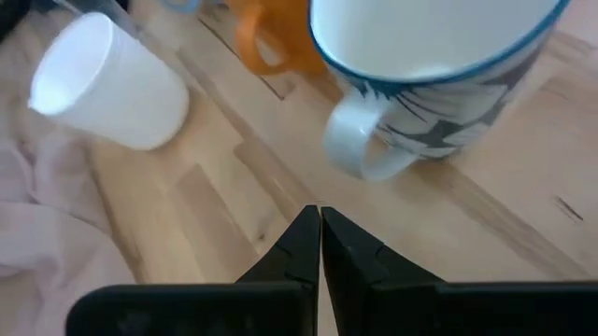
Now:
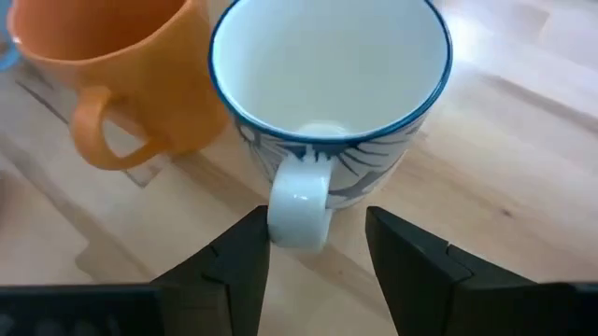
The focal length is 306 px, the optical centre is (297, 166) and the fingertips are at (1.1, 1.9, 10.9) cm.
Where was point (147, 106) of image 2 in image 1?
[288, 23]
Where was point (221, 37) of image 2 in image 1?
out of view
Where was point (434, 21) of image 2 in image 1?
out of view
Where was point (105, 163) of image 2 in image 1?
[257, 68]
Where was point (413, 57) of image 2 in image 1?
out of view
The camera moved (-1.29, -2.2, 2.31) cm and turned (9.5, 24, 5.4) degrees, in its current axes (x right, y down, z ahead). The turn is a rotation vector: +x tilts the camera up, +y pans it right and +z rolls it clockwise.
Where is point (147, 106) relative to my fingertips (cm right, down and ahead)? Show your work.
In image 1: (288, 23)
Lens distortion: small
With the camera's turn undone = (288, 23) rotated by (-9.5, -24, -5.4) degrees = (142, 77)
Disparity in y = 77 - 106 = -29 px
Pixels from centre = 77 - 166 = -89 px
Depth = (focal length * move down - pixels from centre * move ahead) / disparity = (306 * (-2.2) - (-89) * 2.31) / (-29) = (-673.2 - (-205.59)) / (-29) = -467.61 / (-29) = 16.1 cm
Right of the camera = (x - centre x) * depth / focal length = (147 - 297) * 16.1 / 306 = -7.9 cm
Down from the camera = (y - centre y) * depth / focal length = (106 - 166) * 16.1 / 306 = -3.2 cm
From the fingertips = (right, down, depth) - fingertips = (-7.9, -3.2, 16.1) - (1.1, 1.9, 10.9) = (-9.0, -5.1, 5.2) cm
Between the fingers? no
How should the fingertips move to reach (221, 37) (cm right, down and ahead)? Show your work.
In image 1: out of view, so can't triangulate
Estimated depth: about 11.2 cm
Right of the camera = (x - centre x) * depth / focal length = (221 - 297) * 11.2 / 306 = -2.8 cm
Down from the camera = (y - centre y) * depth / focal length = (37 - 166) * 11.2 / 306 = -4.7 cm
From the fingertips = (right, down, depth) - fingertips = (-2.8, -4.7, 11.2) - (1.1, 1.9, 10.9) = (-3.9, -6.6, 0.3) cm
Between the fingers? no
